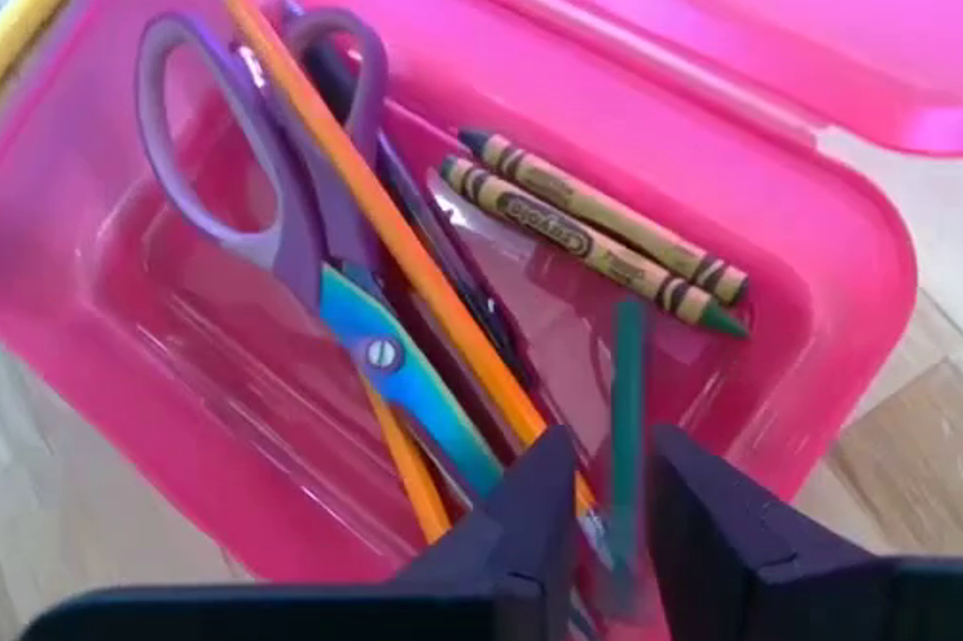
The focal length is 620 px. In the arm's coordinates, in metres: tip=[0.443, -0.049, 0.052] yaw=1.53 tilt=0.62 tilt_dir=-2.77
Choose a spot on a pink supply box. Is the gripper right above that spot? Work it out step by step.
Pink supply box: pixel (841, 324)
Going straight down, the gripper lands at: (640, 455)
Offset right in the picture ≈ 0.048 m
Offset up in the picture ≈ 0.030 m
Picture right, in the arm's axes = (cos(yaw), sin(yaw)) = (cos(1.53), sin(1.53)) = (0.041, 0.999)
Picture up, in the arm's axes = (-sin(yaw), cos(yaw)) = (-0.999, 0.041)
Move = offset right × picture right + offset up × picture up = 0.048 × (0.041, 0.999) + 0.030 × (-0.999, 0.041) = (-0.028, 0.049) m
Target = tip + move = (0.443, -0.049) + (-0.028, 0.049) = (0.415, 0.000) m
Length of the move = √((-0.028)² + 0.049²) = 0.056 m
Lined up (within 0.02 m)? 0.056 ≥ 0.02, so no
